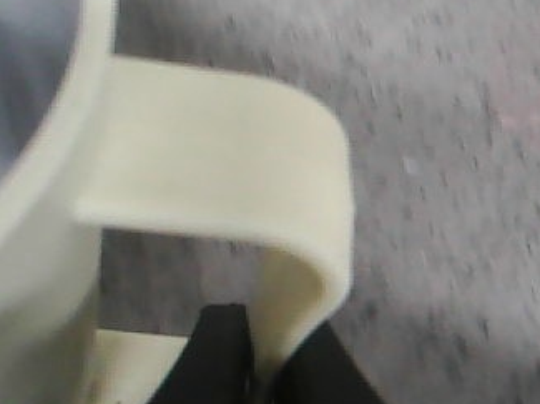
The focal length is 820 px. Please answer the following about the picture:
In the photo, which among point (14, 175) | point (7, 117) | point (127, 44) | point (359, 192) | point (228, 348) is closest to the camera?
point (14, 175)

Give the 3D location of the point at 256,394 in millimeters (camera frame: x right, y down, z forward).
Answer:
(-2, 25, 108)

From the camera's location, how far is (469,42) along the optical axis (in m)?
0.223

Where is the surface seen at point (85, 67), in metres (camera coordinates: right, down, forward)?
(-0.017, -0.012, 0.075)

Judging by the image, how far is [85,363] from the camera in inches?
4.71

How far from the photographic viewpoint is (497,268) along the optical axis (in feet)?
0.622

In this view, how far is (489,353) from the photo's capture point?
0.591 ft

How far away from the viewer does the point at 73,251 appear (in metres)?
0.084

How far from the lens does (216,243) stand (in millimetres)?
192

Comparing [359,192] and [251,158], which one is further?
[359,192]

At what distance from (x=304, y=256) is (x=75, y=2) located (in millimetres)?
36

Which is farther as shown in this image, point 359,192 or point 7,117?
point 359,192

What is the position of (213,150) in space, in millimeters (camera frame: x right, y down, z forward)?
(-6, -5, 82)

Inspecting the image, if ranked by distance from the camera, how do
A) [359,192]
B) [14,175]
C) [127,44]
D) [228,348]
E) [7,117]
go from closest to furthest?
[14,175], [228,348], [7,117], [359,192], [127,44]

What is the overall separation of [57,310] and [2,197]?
23 mm

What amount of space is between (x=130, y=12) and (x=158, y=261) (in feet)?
0.265

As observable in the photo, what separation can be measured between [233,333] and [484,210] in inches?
4.35

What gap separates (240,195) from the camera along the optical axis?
0.080 m

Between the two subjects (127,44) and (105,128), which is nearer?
(105,128)

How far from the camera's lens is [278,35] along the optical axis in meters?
0.224

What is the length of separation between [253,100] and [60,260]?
1.01 inches

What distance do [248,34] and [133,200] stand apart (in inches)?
6.09

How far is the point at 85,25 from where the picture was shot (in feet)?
0.253
